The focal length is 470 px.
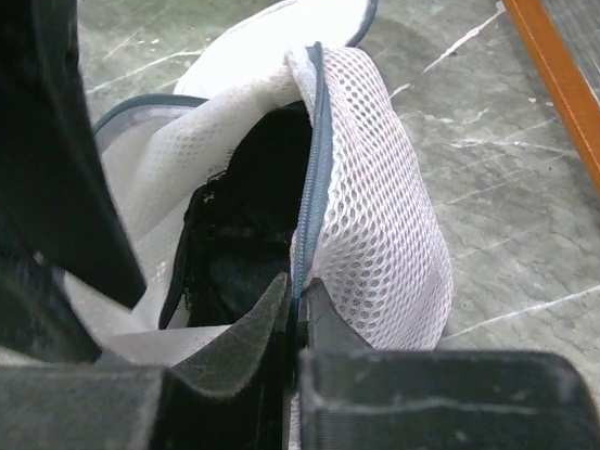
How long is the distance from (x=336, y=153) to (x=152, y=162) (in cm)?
12.2

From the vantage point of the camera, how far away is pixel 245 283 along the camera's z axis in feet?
0.819

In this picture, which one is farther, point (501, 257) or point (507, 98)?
point (507, 98)

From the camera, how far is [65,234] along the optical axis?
14.5cm

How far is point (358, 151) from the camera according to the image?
0.501 feet

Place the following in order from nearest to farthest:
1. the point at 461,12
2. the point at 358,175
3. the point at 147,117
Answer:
the point at 358,175 → the point at 147,117 → the point at 461,12

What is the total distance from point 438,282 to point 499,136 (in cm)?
13.9

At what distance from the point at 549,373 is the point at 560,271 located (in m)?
0.243

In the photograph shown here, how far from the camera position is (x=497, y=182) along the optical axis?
0.275m

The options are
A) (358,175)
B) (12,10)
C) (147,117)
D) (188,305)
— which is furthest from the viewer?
(188,305)

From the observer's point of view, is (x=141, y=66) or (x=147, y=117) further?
(x=141, y=66)

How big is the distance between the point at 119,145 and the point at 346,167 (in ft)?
0.430

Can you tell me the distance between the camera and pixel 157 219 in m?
0.251

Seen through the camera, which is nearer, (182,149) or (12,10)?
(12,10)

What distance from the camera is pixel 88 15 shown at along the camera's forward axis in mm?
441

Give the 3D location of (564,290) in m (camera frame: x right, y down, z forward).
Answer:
(0.138, 0.034, 0.238)

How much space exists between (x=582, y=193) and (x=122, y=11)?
1.331ft

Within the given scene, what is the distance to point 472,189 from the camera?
27.6 centimetres

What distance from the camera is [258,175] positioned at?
26.0 cm

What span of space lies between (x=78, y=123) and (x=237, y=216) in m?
0.126

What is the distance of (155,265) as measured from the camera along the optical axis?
0.251m

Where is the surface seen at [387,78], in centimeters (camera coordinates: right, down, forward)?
(6.2, -10.3, 32.9)

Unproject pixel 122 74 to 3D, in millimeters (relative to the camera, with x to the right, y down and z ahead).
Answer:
(-146, -124, 392)
